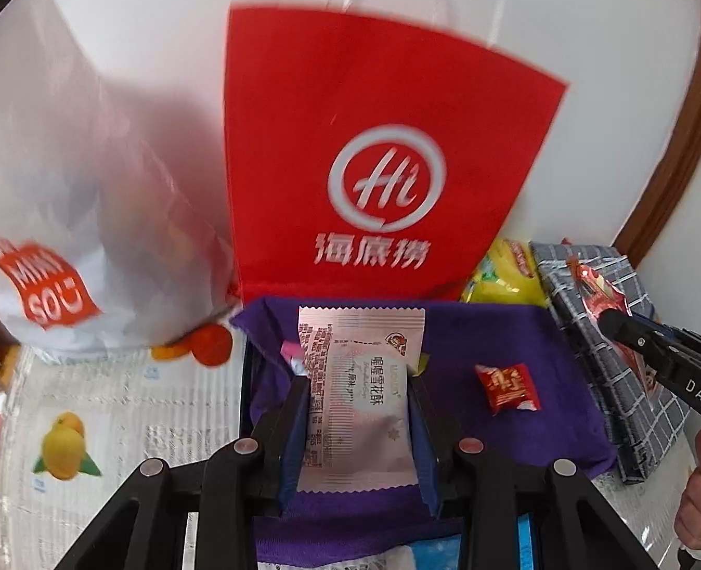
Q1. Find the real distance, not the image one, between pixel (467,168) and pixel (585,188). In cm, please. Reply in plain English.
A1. The estimated distance from pixel (585,188) to pixel (467,168) is 33.9 cm.

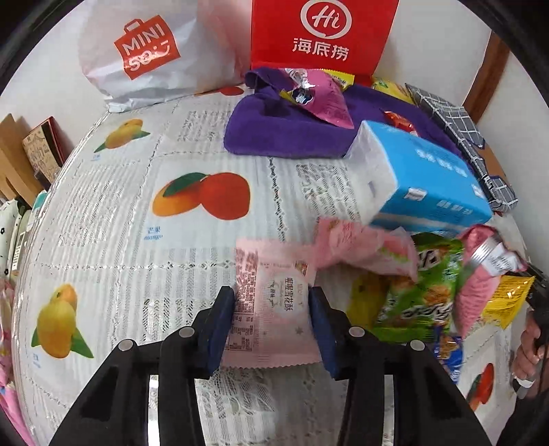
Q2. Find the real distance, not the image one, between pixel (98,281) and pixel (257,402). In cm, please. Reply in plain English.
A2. The estimated distance from pixel (257,402) to pixel (98,281) is 13.9 cm.

